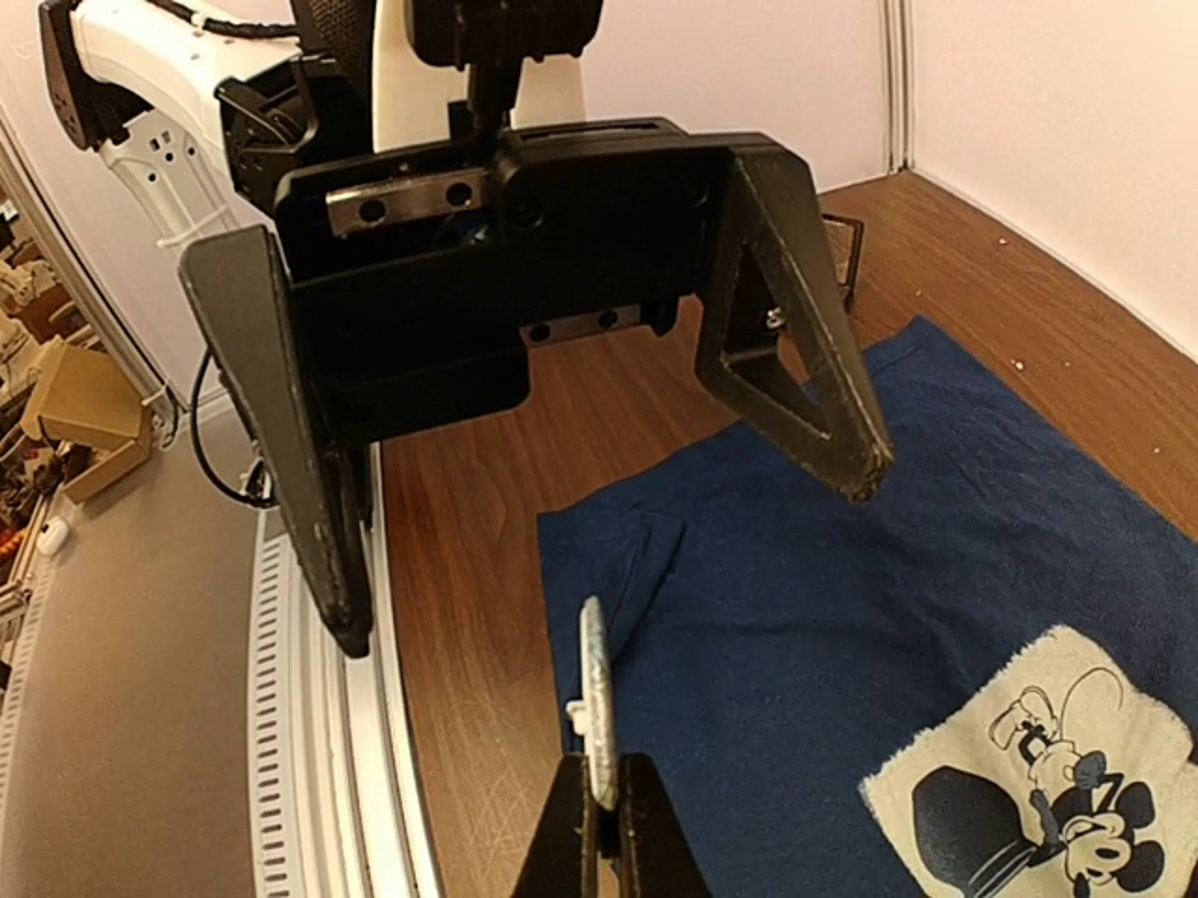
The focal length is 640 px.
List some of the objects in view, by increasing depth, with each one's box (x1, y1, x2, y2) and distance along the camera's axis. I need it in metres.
1. navy blue t-shirt: [541, 320, 1198, 898], 0.298 m
2. cardboard box: [21, 342, 148, 453], 0.587 m
3. cardboard box: [62, 412, 153, 505], 0.595 m

